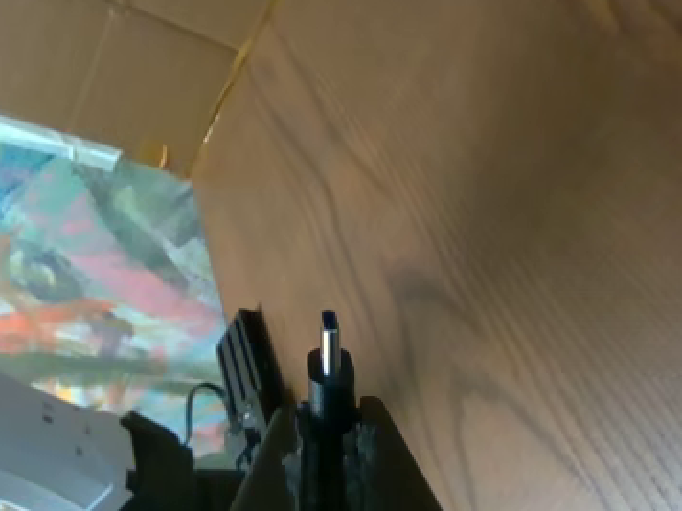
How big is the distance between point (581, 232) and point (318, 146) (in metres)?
0.320

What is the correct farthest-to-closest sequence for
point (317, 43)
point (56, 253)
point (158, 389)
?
point (158, 389) → point (56, 253) → point (317, 43)

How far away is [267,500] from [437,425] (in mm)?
351

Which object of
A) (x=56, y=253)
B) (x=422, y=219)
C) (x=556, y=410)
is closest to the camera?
(x=556, y=410)

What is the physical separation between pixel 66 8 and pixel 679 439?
2.485ft

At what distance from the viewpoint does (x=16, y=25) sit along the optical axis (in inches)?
28.34

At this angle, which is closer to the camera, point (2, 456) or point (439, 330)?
point (2, 456)

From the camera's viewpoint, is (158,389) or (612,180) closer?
(612,180)

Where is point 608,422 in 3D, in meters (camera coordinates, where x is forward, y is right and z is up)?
(0.311, 0.129, -0.080)

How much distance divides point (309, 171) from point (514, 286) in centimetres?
29.1

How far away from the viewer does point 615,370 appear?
1.027ft

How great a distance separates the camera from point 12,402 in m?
0.352

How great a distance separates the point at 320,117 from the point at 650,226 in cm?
37.2

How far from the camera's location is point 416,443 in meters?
0.416

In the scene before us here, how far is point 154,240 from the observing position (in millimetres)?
994

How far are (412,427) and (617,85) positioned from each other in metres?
0.245

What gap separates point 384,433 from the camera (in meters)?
0.082

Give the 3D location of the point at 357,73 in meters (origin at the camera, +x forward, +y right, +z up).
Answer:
(0.577, 0.015, 0.171)

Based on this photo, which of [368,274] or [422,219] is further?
[368,274]

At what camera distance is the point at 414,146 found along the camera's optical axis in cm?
48.4

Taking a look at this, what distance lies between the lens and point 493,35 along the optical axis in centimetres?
43.5

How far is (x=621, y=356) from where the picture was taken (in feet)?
1.026

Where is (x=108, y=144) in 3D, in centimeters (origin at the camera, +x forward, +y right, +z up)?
(85.4, -32.8, 15.7)
